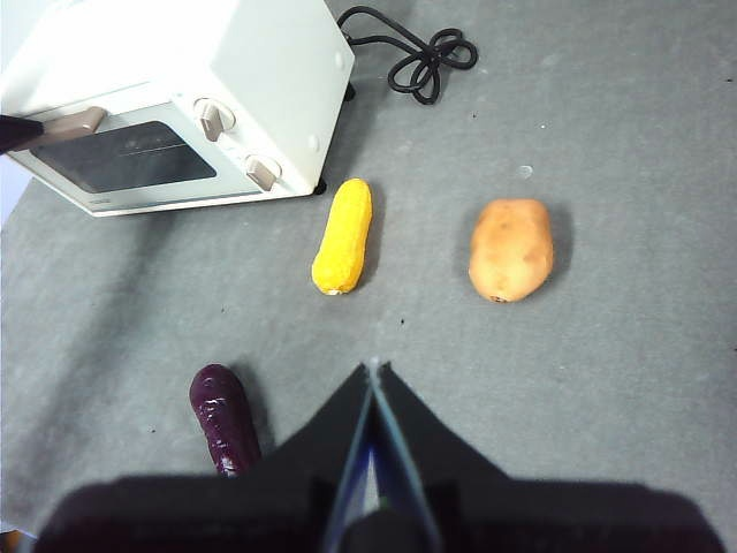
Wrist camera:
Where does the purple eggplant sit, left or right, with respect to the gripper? left
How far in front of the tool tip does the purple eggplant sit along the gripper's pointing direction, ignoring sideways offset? 0.260 m
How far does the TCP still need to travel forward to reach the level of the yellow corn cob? 0.356 m
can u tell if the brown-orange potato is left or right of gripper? right
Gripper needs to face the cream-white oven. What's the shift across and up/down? 0.153 m left, 0.056 m up
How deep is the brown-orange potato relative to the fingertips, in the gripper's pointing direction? 0.257 m
